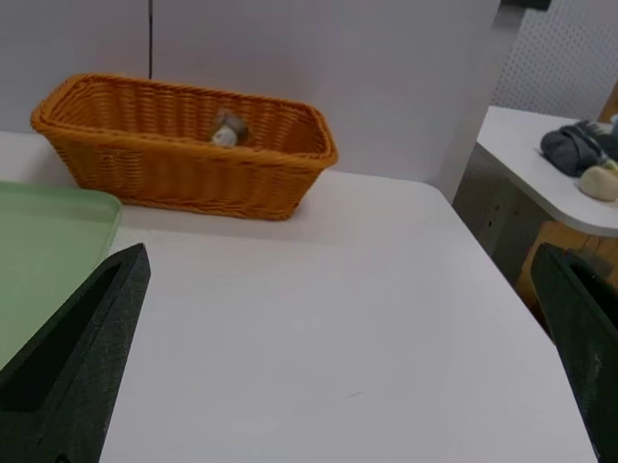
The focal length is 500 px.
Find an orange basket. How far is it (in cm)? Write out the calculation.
Pixel: (189, 172)
Edges: (32, 125), (323, 168)
Size in the image = √((323 - 32)² + (168 - 125)²) = 294 px
Actual size ≈ 26.1 cm
Distance = focal length · actual size / size in the image = 500 · 26.1 / 294 = 44.4 cm
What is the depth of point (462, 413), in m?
0.354
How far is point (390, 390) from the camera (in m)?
0.361
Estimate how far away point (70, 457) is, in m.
0.077
